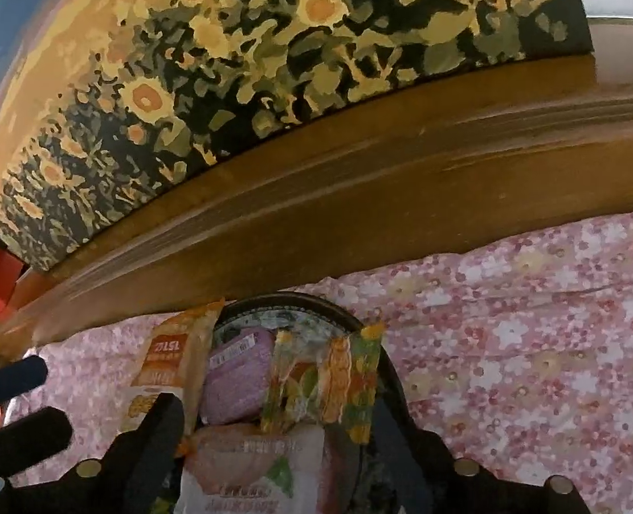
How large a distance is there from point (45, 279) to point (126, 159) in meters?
0.217

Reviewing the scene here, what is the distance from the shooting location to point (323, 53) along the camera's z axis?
0.138 meters

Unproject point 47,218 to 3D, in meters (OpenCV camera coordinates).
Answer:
(-0.229, -0.042, 0.236)

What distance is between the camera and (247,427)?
0.149 m

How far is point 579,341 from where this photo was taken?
0.113 metres

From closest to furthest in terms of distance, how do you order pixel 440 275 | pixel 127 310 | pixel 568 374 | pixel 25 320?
1. pixel 568 374
2. pixel 440 275
3. pixel 127 310
4. pixel 25 320

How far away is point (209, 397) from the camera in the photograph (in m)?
0.170

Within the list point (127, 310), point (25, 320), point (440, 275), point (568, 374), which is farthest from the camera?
point (25, 320)

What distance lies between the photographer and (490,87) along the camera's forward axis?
0.123m

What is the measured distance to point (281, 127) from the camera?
0.552ft

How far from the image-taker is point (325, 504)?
0.114 meters

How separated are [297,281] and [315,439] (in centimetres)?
8.7

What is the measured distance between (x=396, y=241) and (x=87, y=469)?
14.7cm

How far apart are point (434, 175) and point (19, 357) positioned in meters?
0.718

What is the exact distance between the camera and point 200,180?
0.634 feet

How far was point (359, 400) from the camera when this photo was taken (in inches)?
5.11

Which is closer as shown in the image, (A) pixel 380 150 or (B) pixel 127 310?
(A) pixel 380 150

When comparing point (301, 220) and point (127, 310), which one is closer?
point (301, 220)

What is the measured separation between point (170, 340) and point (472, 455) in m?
0.162

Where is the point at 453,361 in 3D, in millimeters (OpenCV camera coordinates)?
(61, 43, 139)

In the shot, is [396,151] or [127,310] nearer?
[396,151]

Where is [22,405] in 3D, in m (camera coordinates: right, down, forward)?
(-0.390, 0.185, 0.311)

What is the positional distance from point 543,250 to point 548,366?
0.161ft
